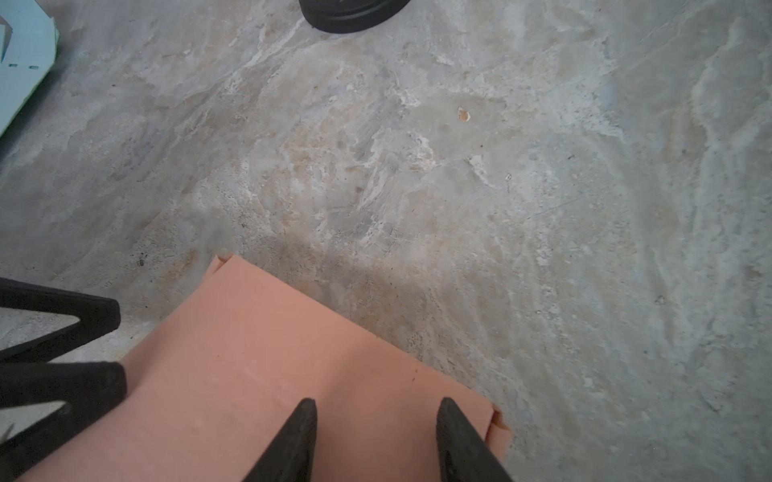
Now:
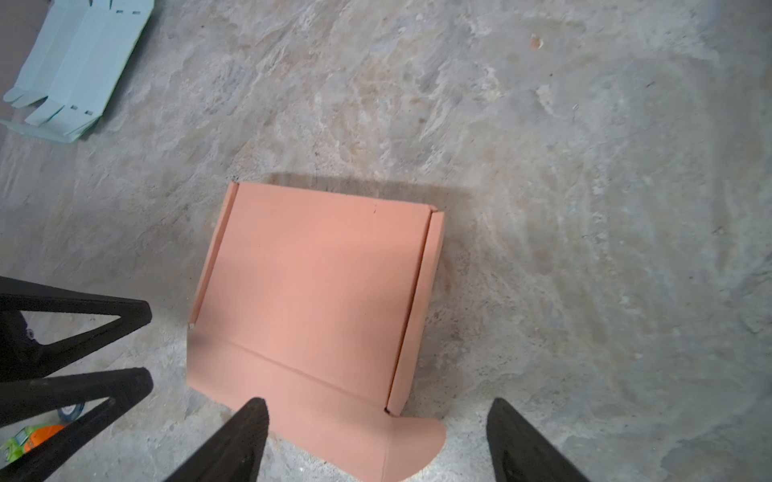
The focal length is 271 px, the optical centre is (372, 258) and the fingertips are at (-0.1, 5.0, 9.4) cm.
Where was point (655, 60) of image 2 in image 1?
[571, 135]
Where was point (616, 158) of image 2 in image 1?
[553, 228]
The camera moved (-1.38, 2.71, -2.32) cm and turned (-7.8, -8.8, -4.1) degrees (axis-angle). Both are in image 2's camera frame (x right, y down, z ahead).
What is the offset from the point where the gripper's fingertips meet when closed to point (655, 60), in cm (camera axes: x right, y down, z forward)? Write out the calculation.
Match in image 1: (571, 135)
Lens distortion: small, but non-square pixels can throw off triangulation
Depth ~ 16.1 cm
Right of the camera ~ 16.8 cm
Down from the camera ~ -11.0 cm
Offset = (right, down, depth) - fingertips = (16.8, -11.0, 16.1) - (-0.1, 5.0, 9.4) = (16.9, -16.0, 6.7) cm
If I closed now, would that point be between the fingertips? no
